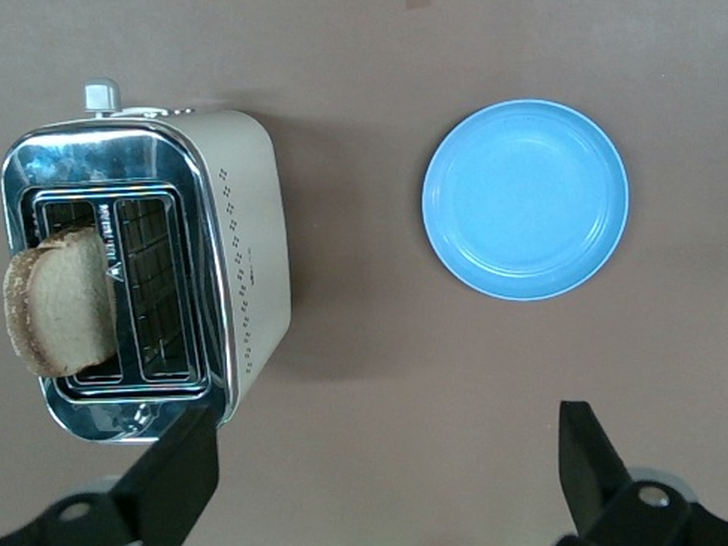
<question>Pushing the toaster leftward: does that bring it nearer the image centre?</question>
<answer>no</answer>
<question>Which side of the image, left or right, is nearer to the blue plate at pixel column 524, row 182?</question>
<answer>right</answer>
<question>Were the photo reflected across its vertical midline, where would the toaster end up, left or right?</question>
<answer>right</answer>
